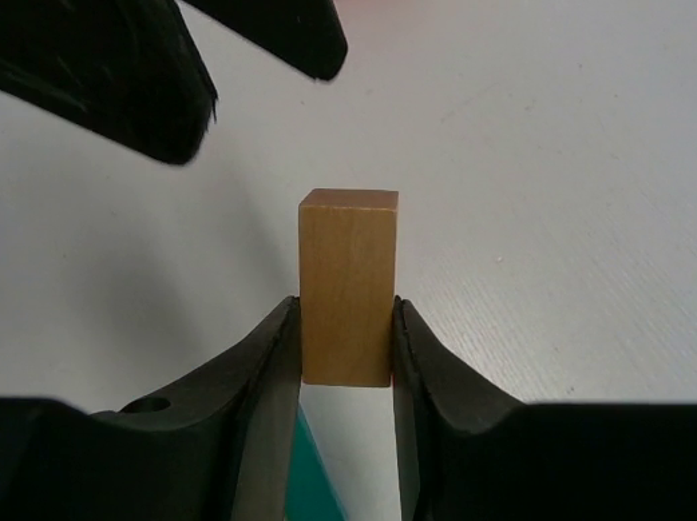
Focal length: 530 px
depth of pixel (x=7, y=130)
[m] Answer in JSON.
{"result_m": 0.426}
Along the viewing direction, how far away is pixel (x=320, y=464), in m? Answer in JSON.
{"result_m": 0.268}
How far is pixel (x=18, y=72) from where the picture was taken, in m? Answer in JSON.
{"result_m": 0.082}
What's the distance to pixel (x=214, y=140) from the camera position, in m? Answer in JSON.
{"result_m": 0.400}
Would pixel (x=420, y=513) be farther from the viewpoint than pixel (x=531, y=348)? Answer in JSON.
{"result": false}
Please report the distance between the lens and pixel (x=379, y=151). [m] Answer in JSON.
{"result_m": 0.380}
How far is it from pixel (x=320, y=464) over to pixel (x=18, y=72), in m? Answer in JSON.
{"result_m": 0.231}
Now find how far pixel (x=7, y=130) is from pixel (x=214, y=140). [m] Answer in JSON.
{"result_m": 0.174}
